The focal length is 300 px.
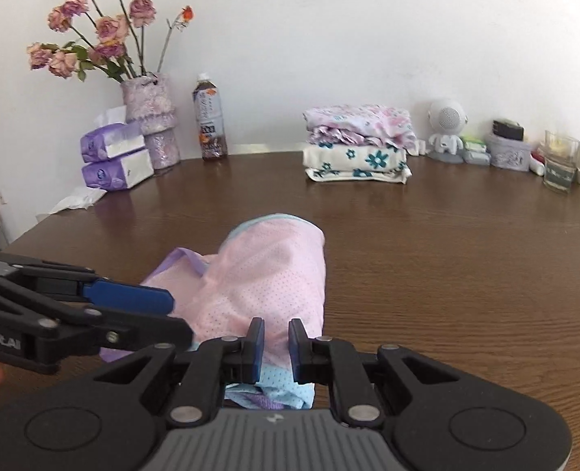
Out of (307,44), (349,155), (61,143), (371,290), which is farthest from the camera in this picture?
(61,143)

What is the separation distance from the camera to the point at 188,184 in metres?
0.547

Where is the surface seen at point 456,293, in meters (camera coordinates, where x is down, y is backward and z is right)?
(0.046, -0.221, 0.139)

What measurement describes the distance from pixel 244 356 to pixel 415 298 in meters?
0.172

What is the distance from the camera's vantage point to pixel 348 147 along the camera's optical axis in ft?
1.501

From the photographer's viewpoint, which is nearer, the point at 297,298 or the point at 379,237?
the point at 297,298

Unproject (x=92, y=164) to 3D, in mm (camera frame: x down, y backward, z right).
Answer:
(-163, -550, -428)

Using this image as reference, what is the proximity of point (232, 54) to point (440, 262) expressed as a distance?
2.098 feet

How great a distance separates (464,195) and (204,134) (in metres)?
0.556

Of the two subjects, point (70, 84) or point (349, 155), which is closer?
point (349, 155)

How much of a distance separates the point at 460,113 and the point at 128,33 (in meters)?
0.724

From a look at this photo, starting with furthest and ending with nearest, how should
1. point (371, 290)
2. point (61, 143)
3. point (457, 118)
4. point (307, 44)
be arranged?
point (61, 143), point (307, 44), point (457, 118), point (371, 290)

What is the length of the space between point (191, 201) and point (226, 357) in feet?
1.325

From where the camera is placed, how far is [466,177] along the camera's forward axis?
472mm

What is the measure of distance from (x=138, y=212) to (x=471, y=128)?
0.710m

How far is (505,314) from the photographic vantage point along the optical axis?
0.627 ft

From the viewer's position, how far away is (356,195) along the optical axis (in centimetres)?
41.8

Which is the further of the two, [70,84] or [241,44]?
[70,84]

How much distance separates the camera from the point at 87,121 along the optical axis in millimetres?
776

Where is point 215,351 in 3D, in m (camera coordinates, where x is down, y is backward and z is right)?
(0.037, -0.089, -0.024)

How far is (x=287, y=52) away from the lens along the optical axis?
0.597m

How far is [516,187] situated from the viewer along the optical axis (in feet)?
1.390

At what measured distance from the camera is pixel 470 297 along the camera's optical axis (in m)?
0.214
